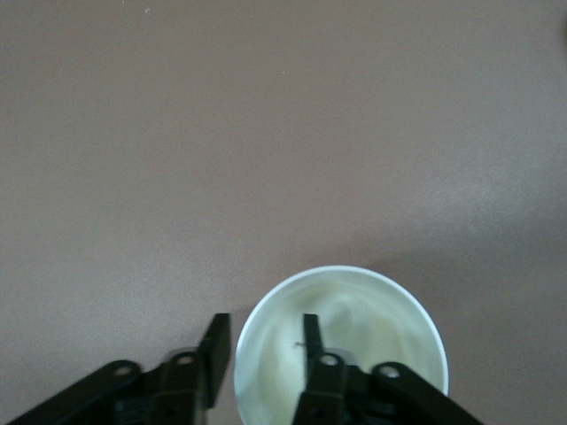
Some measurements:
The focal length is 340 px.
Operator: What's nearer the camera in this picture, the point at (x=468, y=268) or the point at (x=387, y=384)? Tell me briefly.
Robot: The nearer one is the point at (x=387, y=384).
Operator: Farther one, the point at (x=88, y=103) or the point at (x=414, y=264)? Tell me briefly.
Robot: I think the point at (x=88, y=103).
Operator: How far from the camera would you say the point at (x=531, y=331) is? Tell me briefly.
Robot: I'd estimate 19.8 centimetres.
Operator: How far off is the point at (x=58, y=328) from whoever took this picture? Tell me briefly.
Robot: The depth is 21.7 centimetres.
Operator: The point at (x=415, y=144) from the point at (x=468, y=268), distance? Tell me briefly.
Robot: It comes to 8.4 centimetres.
